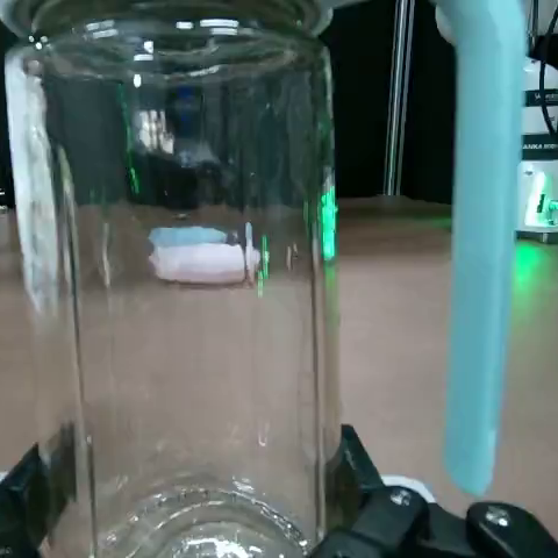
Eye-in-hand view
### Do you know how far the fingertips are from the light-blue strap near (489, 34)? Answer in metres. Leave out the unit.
0.134

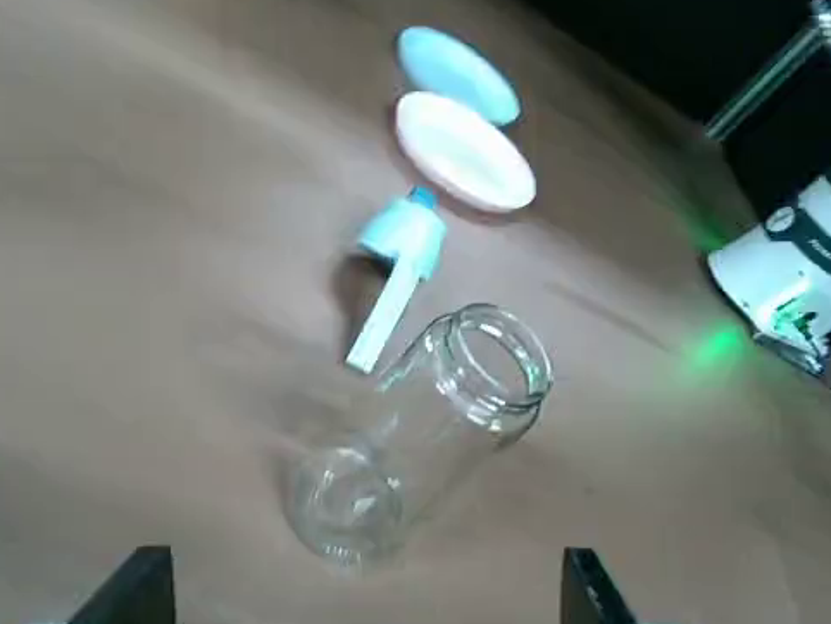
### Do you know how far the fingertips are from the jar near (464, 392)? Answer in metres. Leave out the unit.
0.154

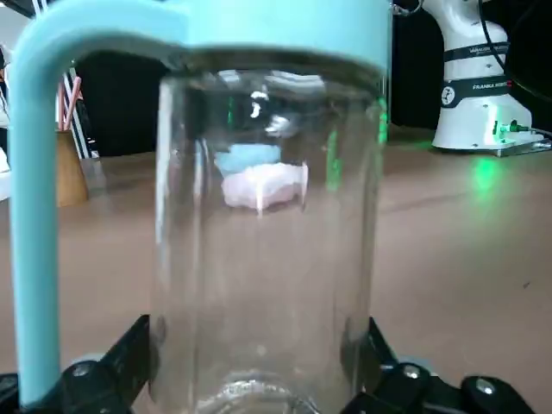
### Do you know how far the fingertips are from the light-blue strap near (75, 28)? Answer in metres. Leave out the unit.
0.128

